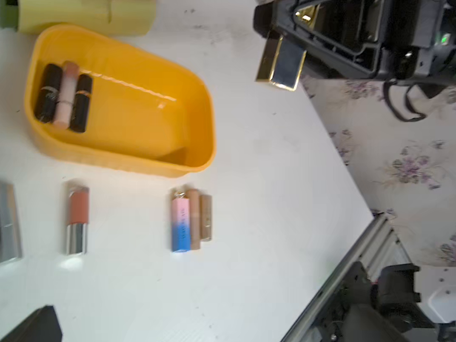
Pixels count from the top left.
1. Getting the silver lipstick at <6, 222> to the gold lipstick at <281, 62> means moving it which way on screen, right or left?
right
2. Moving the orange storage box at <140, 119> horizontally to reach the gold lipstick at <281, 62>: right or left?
right
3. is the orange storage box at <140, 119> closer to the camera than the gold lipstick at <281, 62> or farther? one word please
farther
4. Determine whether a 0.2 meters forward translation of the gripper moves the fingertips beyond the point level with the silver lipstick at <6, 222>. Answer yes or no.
yes
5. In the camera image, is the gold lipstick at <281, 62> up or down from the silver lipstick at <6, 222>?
up
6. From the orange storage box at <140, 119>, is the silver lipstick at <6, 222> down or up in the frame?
down
